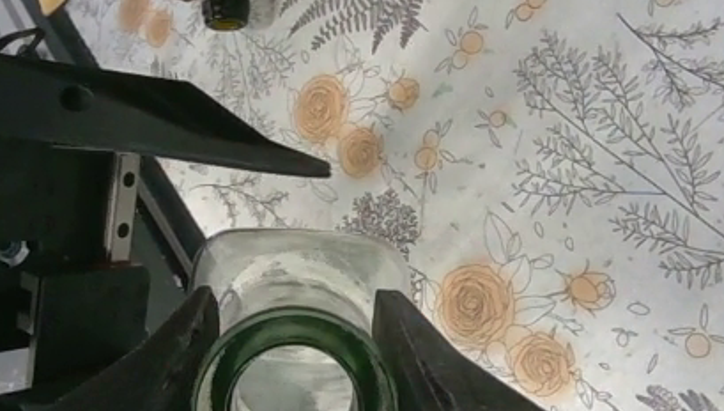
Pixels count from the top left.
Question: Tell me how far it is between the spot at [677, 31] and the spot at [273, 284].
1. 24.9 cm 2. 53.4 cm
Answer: 1. 24.9 cm

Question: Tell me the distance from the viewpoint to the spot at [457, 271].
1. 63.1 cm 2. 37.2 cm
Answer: 2. 37.2 cm

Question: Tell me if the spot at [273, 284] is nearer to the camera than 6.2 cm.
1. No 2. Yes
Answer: 1. No

